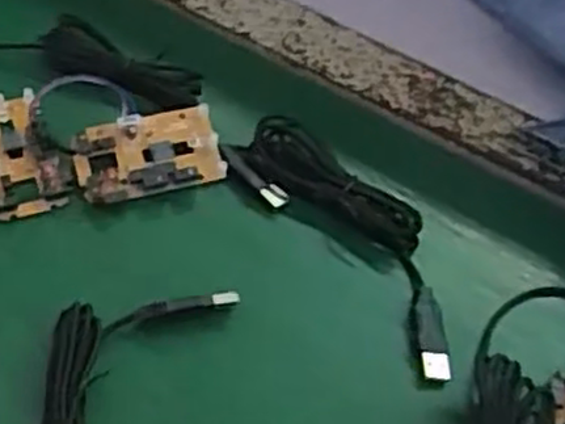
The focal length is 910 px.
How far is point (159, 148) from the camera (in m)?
0.486
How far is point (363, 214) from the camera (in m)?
0.460
